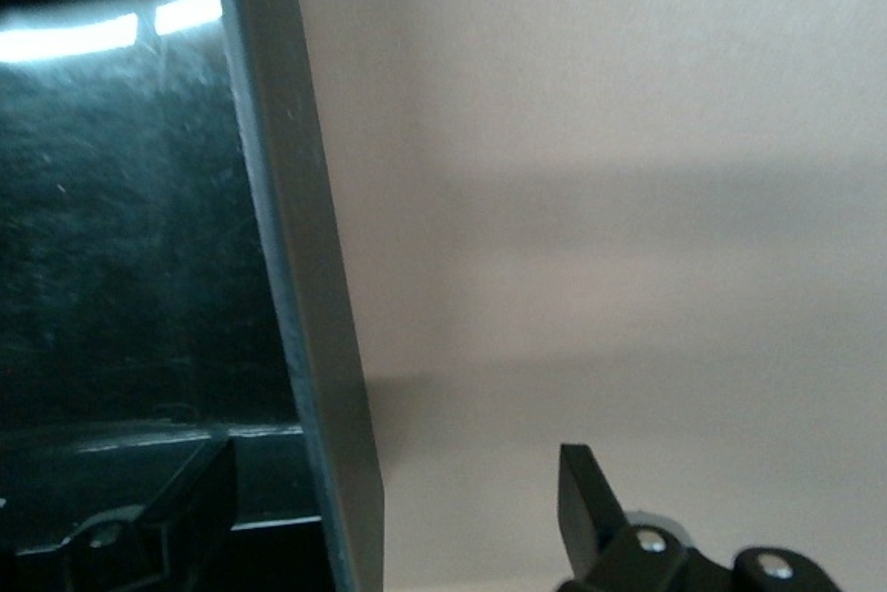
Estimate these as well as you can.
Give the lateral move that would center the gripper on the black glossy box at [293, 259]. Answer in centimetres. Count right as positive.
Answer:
-2
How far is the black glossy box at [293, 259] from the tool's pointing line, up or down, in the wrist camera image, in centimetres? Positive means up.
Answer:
6
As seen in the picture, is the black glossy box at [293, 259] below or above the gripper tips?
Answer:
above
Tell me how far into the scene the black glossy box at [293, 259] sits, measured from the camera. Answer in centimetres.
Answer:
12
